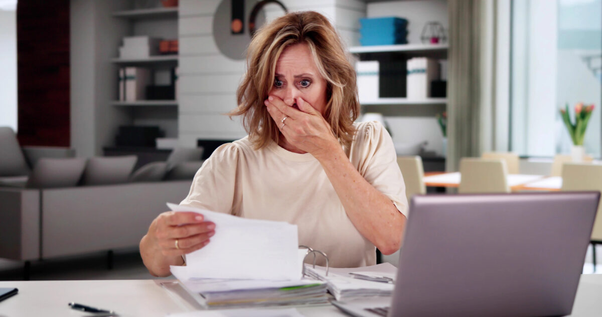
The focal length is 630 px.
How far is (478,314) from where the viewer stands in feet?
2.80

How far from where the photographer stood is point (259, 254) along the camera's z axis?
3.29ft

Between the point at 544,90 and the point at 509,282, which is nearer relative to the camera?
the point at 509,282

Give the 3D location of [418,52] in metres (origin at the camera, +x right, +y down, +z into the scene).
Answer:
(1.09, -0.98, 5.84)

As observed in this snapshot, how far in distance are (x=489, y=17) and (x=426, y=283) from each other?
17.0 ft

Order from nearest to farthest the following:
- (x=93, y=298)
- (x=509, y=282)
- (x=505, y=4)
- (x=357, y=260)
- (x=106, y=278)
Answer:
(x=509, y=282) < (x=93, y=298) < (x=357, y=260) < (x=106, y=278) < (x=505, y=4)

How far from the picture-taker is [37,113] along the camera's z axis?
776 cm

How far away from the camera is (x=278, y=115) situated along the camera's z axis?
138 centimetres

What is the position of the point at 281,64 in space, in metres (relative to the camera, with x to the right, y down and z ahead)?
(-0.04, -0.21, 1.42)

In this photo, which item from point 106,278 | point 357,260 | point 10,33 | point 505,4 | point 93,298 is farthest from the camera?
point 10,33

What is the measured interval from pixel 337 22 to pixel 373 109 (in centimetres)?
100

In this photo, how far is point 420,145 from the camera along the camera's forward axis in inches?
223

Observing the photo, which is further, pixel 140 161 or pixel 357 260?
pixel 140 161

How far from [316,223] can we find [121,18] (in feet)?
21.9

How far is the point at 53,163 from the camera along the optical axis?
3.94 m

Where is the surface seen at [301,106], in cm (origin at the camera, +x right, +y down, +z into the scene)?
(0, -11, 137)

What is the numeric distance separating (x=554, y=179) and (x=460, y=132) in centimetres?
128

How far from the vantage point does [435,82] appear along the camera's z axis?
5.62 metres

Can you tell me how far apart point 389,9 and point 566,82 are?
1.75 m

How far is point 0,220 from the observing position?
12.7ft

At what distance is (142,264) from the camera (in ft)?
14.3

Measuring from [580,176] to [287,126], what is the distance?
9.48 ft

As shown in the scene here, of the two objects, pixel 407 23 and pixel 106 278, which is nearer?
pixel 106 278
